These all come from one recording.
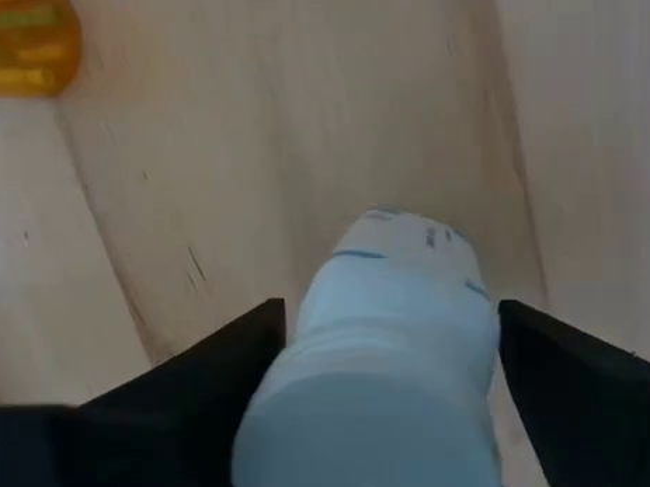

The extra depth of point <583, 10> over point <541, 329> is 3 cm.
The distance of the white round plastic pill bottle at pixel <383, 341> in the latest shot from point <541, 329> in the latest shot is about 4 cm.
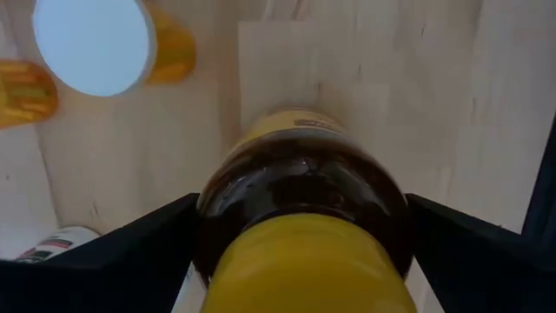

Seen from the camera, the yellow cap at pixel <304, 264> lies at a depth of 6 cm.
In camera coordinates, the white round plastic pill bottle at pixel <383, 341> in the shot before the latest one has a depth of 7 cm.
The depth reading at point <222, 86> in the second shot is 18 cm.
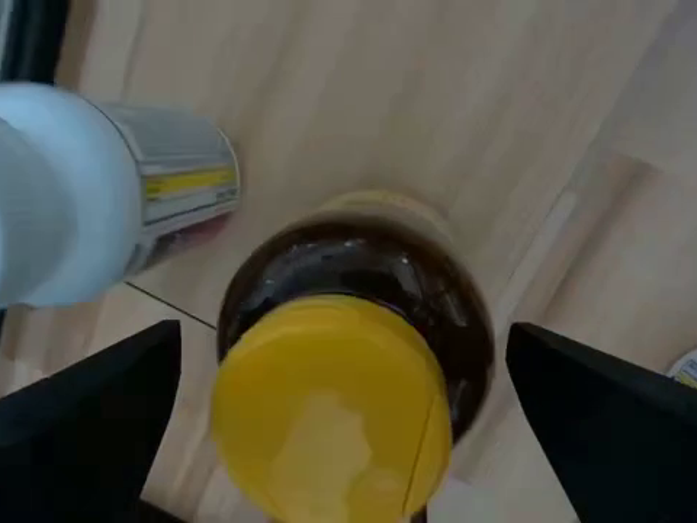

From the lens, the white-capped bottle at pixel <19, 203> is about 10 cm away.
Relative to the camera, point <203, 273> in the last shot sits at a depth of 23 cm.
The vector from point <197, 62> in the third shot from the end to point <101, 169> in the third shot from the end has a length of 5 cm.
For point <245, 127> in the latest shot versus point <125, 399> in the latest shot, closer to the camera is point <125, 399> in the latest shot.
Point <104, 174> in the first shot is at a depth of 16 cm.
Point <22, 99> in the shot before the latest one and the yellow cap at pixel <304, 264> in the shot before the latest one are 21 cm apart.
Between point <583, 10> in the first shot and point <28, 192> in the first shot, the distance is 19 cm.
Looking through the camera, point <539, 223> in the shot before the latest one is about 20 cm away.
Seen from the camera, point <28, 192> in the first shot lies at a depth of 17 cm.
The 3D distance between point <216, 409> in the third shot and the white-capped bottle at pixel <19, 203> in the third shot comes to 7 cm.
